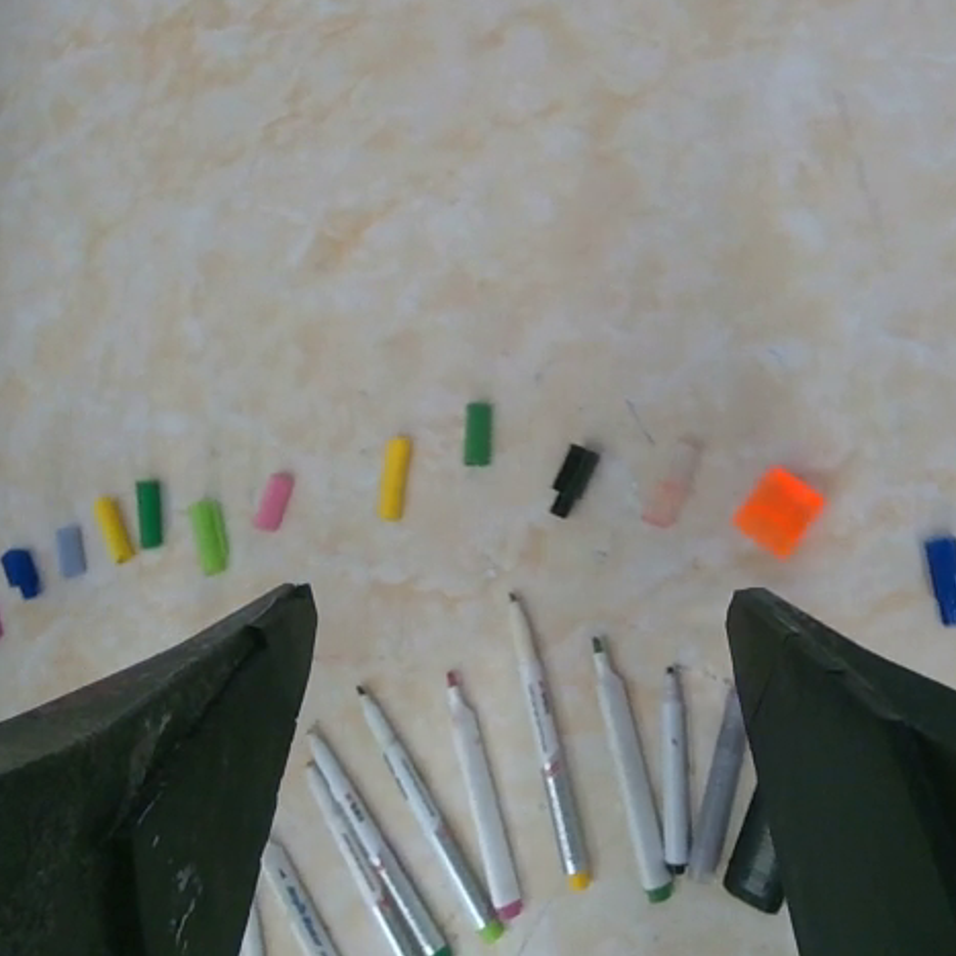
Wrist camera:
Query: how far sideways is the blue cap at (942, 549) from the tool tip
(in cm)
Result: It's 15.9 centimeters right.
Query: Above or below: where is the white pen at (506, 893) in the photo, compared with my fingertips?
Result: In the photo, the white pen at (506, 893) is below the fingertips.
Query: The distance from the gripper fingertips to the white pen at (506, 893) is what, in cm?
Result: It's 27.3 centimeters.
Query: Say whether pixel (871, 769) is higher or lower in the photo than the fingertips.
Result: In the photo, pixel (871, 769) appears lower than the fingertips.
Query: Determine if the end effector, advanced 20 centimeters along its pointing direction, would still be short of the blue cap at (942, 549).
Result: no
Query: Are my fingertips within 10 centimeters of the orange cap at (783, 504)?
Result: no
